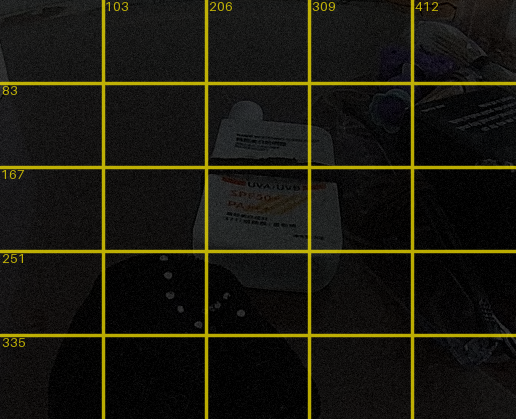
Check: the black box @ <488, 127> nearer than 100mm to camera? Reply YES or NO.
NO
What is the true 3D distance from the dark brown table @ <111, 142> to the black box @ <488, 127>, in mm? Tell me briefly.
Estimated: 176mm.
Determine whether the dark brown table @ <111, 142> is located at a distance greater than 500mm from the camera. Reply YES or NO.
NO
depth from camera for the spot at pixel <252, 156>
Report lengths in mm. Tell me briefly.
I'd say 185mm.
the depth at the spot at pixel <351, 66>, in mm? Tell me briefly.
Estimated at 331mm.
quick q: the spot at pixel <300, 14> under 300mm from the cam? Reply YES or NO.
NO
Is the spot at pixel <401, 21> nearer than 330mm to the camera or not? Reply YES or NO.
NO
